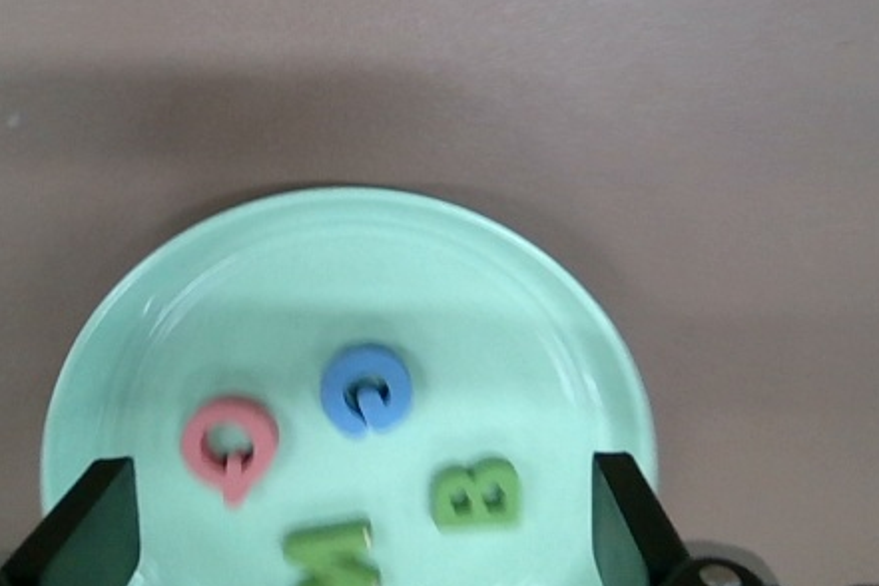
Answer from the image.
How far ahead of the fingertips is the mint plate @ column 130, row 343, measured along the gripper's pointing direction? 0.086 meters
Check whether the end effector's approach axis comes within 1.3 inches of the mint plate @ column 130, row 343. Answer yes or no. No
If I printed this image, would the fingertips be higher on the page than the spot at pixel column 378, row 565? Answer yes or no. Yes
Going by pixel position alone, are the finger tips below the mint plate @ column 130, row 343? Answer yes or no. Yes
